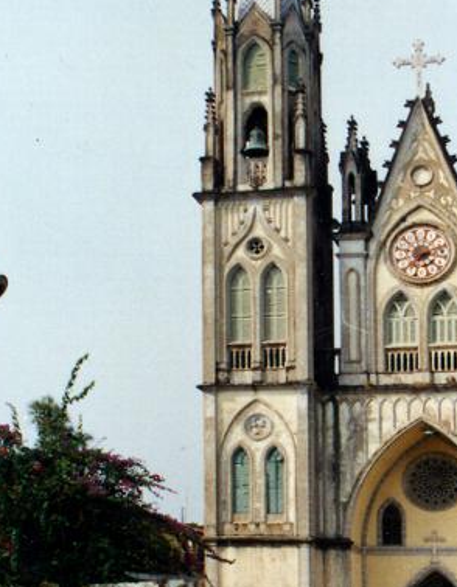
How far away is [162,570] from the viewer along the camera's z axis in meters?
30.9

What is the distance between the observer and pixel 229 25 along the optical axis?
1849 inches

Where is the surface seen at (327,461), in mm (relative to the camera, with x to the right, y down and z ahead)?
(2797, 4787, 43714)

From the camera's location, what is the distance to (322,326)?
46.2 metres

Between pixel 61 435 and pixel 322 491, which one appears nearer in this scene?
pixel 61 435

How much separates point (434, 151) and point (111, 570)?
21110 millimetres

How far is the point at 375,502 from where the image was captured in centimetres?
4503

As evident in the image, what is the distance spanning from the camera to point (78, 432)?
2963cm

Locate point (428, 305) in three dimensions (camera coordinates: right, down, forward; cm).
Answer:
(573, 33, 4416)

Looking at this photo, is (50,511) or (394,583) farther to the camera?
(394,583)

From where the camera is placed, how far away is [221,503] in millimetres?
43481

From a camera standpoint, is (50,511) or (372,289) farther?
(372,289)

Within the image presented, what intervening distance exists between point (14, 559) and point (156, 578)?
2619 millimetres

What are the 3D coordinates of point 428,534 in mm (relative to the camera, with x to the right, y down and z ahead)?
(5813, 7043, 44613)

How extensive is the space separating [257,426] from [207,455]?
5.44 feet

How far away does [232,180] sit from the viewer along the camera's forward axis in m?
45.5

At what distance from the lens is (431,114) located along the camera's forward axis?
46043 mm

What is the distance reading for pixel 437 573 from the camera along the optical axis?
44.4 metres

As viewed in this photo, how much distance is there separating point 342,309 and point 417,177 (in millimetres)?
4584

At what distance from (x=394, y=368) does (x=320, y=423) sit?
2.62 m

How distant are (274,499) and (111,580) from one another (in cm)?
1499
